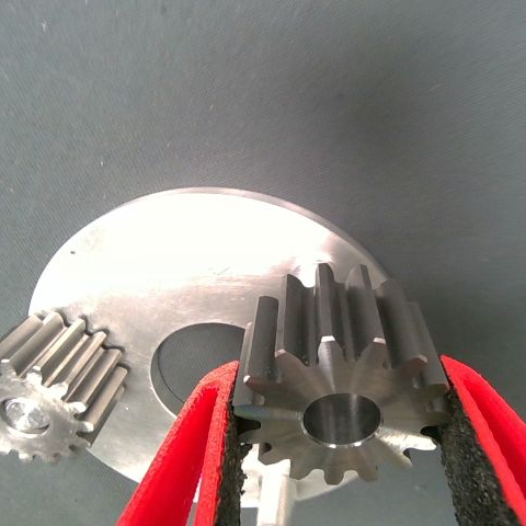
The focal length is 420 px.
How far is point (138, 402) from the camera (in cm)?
15.3
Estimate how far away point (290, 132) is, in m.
0.12
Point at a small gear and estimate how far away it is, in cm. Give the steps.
Pixel: (38, 395)
Opposite edges: (1, 341), (89, 445)
Apparent span = sqrt((89 - 1)^2 + (445 - 341)^2) = 136 px
Actual span ≈ 4.0 cm
Distance from the camera = focal length * actual span / apparent span = 420 * 4.0 / 136 = 12.4 cm
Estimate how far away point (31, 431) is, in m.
0.12
